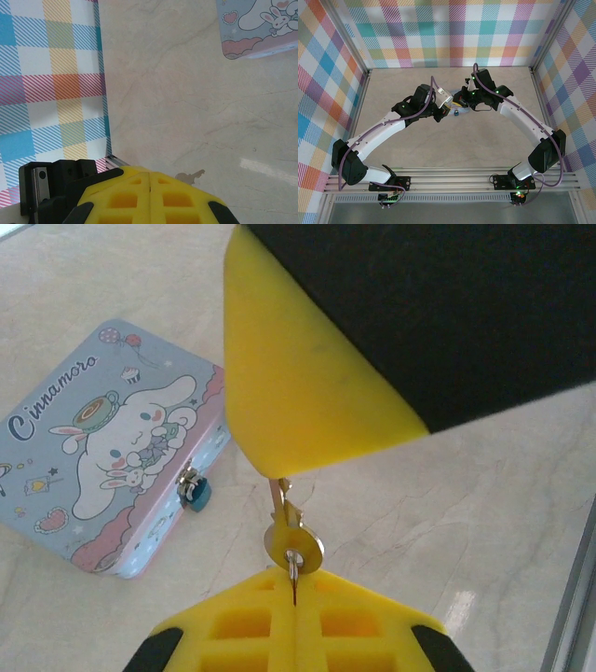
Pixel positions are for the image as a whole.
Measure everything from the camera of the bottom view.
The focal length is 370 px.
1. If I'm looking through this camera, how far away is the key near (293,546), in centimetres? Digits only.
8.4
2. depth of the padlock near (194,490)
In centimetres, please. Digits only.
29.9
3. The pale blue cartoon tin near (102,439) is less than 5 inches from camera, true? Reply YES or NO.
NO
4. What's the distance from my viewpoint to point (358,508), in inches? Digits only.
13.3
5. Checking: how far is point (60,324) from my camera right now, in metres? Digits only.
0.389
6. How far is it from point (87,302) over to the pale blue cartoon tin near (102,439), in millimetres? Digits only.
233
